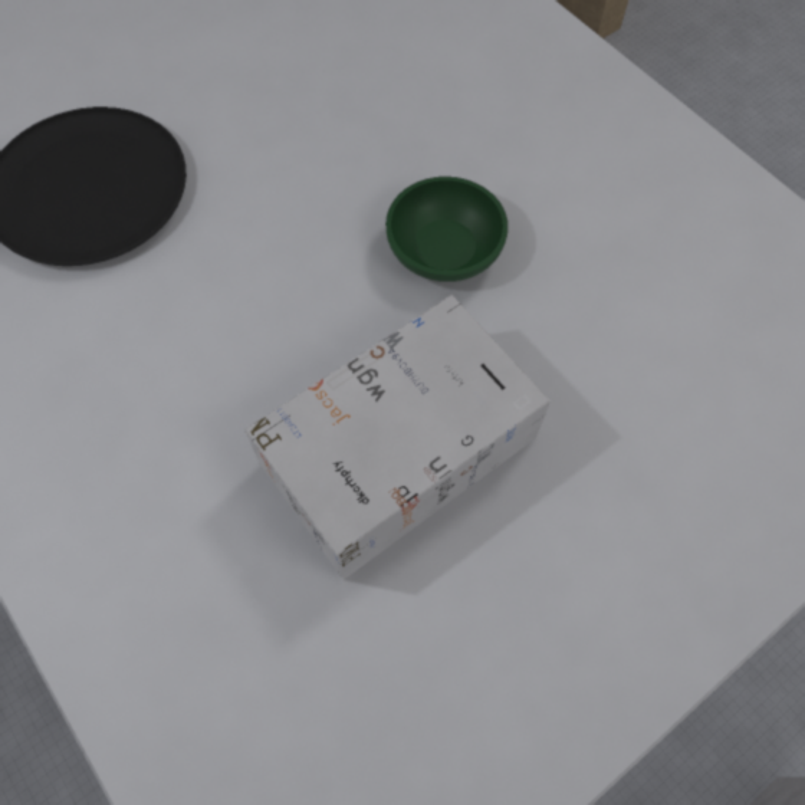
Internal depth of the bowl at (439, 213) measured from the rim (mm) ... 23 mm
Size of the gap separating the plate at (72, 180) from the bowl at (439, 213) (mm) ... 149 mm
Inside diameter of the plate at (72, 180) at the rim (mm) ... 140 mm
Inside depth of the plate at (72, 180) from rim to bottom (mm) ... 9 mm
